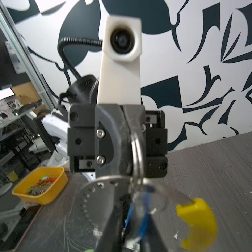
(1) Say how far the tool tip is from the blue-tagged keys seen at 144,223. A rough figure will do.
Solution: 3cm
